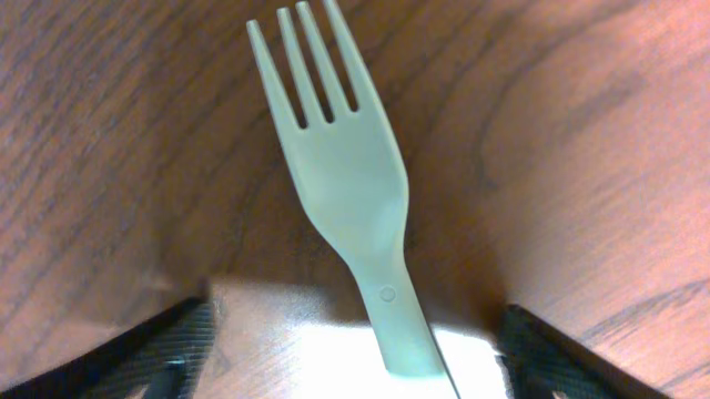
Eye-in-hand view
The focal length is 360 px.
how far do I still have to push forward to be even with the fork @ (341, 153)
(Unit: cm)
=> 1.1
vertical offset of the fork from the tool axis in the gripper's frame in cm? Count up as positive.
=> +4.5
